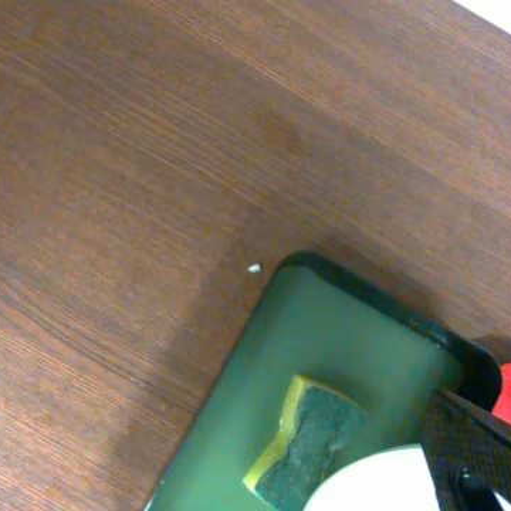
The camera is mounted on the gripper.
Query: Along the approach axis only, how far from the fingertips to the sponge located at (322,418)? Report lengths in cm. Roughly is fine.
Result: 19 centimeters
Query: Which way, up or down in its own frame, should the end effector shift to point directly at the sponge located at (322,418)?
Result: down
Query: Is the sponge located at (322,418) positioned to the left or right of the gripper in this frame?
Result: right
